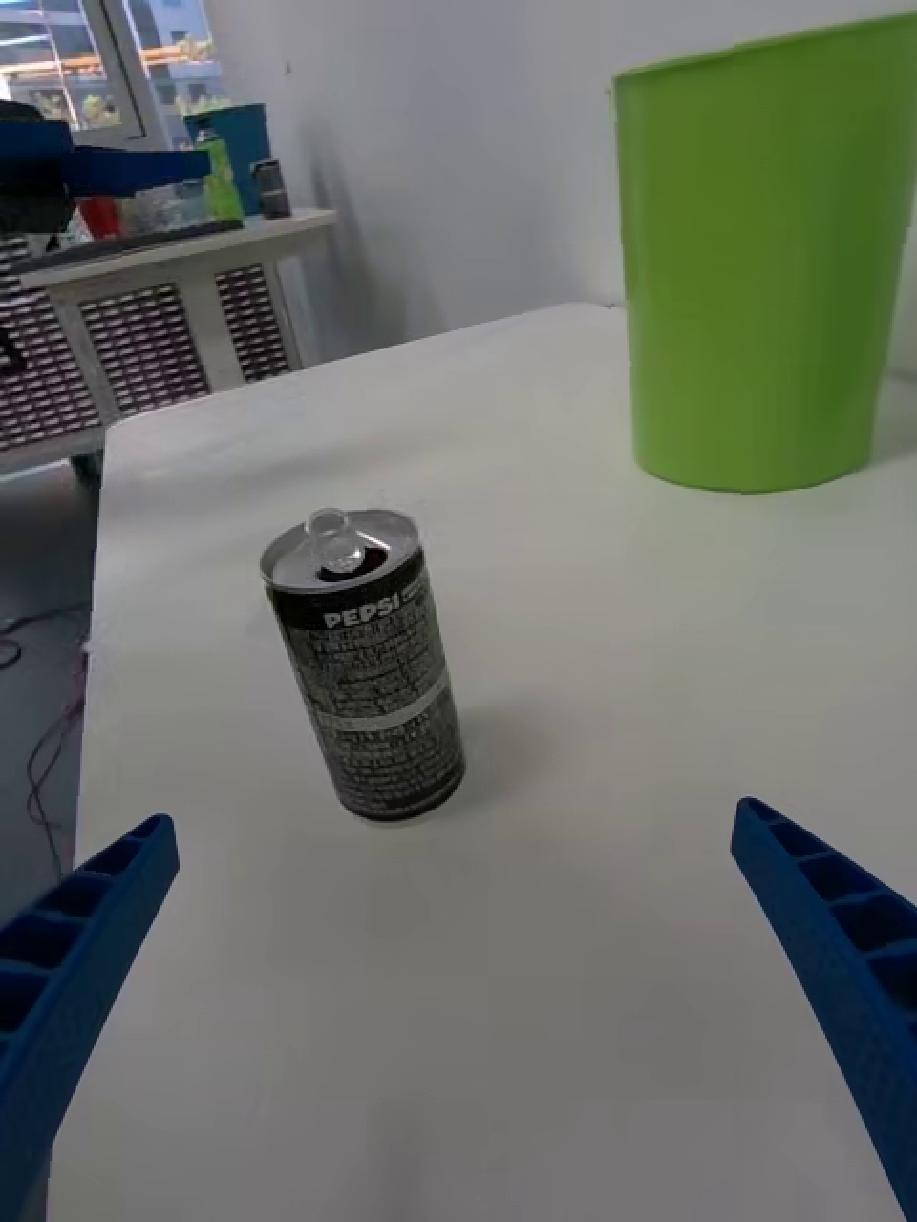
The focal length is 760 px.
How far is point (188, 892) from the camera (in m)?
0.261
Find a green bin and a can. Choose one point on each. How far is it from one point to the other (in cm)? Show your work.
Green bin: at (767, 268), depth ≈ 38.0 cm
Can: at (367, 665), depth ≈ 23.4 cm
Difference across the image ≈ 26.9 cm
Depth difference = 38.0 - 23.4 = 14.6 cm
Straight-line distance = √(difference across the image² + depth difference²) = √(26.9² + 14.6²) = 30.6 cm
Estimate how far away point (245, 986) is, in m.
0.227
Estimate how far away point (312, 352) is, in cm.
293.6
